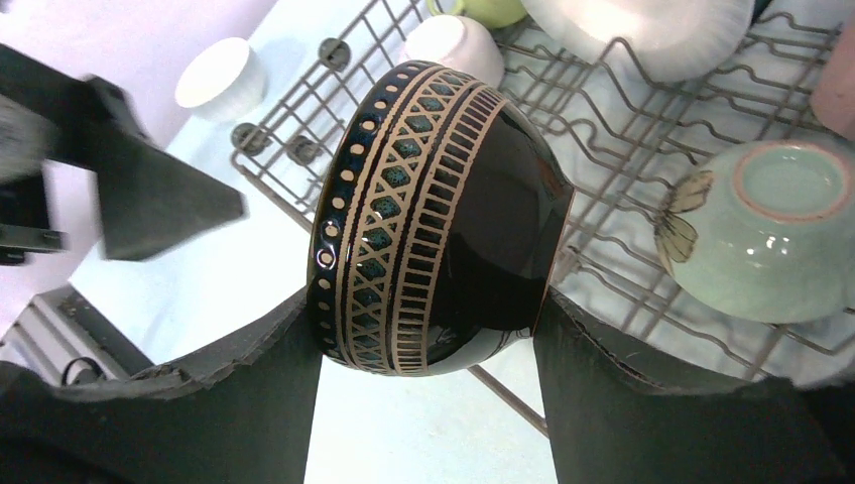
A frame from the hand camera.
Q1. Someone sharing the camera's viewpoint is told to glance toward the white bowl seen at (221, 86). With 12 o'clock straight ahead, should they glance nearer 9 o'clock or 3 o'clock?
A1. 9 o'clock

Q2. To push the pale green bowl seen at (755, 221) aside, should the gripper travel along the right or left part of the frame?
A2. right

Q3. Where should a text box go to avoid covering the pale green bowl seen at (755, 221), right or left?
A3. left

